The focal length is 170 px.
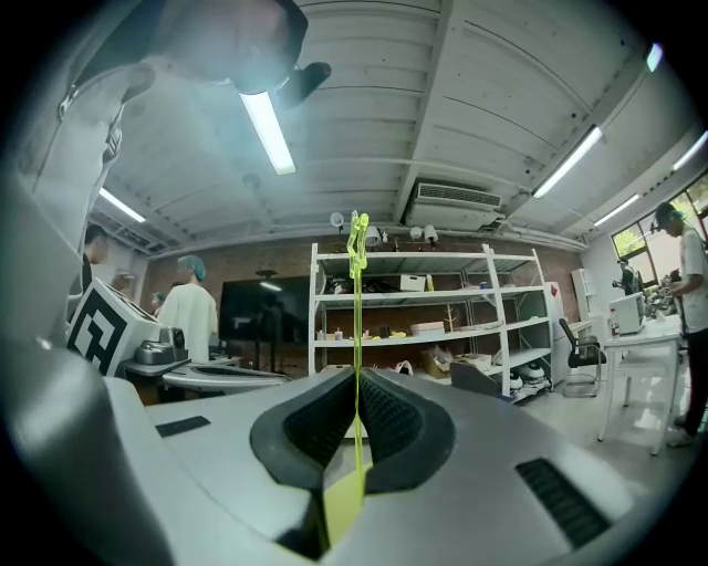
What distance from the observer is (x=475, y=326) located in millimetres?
2156

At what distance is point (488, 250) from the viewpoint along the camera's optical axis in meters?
2.24

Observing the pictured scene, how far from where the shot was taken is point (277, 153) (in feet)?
4.77

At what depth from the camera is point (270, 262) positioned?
10.019ft

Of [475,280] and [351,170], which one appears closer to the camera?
[351,170]

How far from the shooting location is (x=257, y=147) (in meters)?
1.74

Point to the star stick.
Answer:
(357,321)

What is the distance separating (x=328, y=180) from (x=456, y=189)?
2112mm

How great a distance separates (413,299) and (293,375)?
2.29m

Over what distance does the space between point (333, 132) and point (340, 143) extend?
0.18 m

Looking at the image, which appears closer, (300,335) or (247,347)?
(300,335)

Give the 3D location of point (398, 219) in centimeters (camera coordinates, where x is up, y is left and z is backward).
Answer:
(125.9, -81.4, -317.5)

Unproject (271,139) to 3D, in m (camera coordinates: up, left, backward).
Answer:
(1.461, 0.881, -1.292)

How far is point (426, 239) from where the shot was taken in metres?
2.40

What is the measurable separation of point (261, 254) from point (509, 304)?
5286 millimetres

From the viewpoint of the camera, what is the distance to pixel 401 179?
2507 millimetres

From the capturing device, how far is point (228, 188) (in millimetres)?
2289

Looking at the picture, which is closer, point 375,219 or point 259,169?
point 259,169
